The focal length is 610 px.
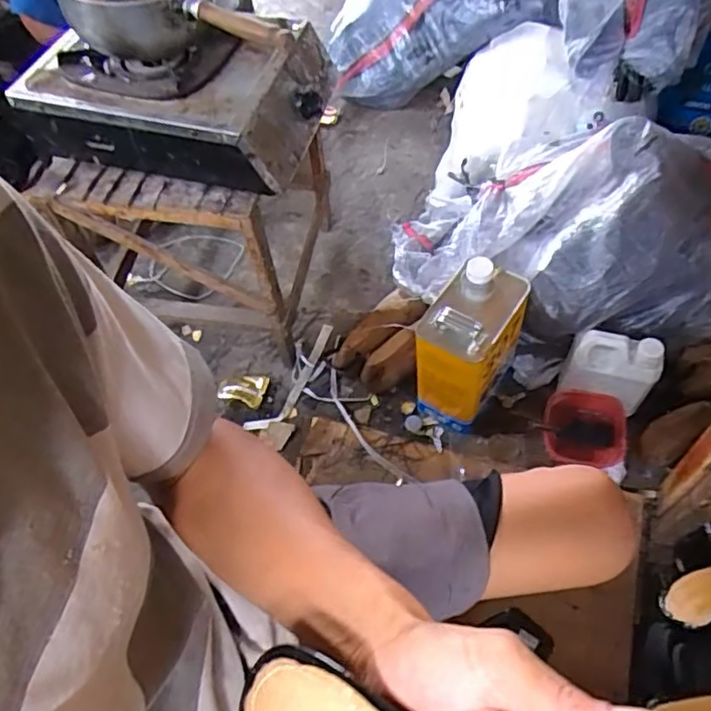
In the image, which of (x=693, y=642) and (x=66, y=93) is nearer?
(x=693, y=642)

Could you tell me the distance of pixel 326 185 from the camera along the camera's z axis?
1221 millimetres

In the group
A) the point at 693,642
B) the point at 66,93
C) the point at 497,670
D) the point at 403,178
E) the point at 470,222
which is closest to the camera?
the point at 497,670

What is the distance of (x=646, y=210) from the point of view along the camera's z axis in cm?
86.4

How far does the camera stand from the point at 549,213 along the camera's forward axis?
93.7 centimetres

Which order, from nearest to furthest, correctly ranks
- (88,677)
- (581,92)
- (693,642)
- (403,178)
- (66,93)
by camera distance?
(88,677) → (693,642) → (66,93) → (581,92) → (403,178)

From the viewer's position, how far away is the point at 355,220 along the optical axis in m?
1.341

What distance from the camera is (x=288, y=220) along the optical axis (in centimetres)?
139.0

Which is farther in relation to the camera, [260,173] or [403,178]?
[403,178]

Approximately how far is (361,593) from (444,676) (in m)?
0.074

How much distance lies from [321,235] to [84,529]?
1.114 m

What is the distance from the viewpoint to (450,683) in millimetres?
243

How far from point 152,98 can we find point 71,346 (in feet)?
2.156

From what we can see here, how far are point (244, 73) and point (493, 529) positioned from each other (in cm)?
68.5

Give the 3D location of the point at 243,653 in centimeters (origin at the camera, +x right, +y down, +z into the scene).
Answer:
(-8.1, 21.5, 43.9)

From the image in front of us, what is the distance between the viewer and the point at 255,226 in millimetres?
858

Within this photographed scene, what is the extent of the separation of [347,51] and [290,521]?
57.67 inches

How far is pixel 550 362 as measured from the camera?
106.4 centimetres

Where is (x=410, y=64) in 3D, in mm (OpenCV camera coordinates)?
(131, -688, 1443)

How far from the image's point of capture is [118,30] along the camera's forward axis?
2.475 feet

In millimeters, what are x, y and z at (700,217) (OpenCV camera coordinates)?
(524, -210, 926)

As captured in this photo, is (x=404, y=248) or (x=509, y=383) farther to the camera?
(x=404, y=248)

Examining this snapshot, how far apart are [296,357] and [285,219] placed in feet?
1.373
